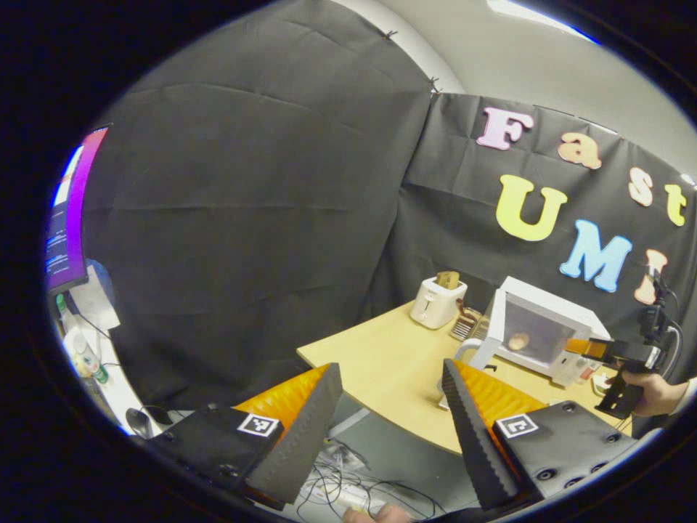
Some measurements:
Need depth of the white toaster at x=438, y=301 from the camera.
76.3 cm

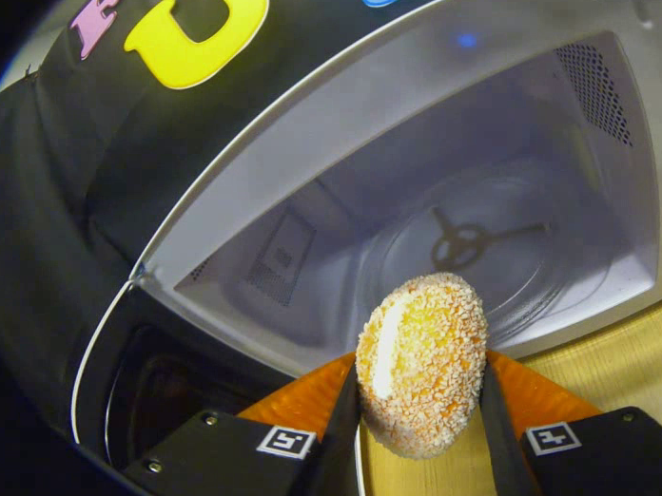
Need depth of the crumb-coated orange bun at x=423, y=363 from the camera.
10.7 cm

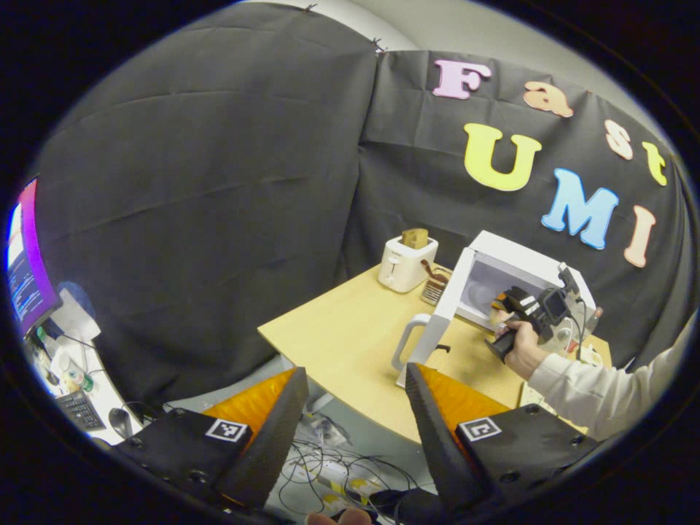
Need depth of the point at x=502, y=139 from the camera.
74.0 cm

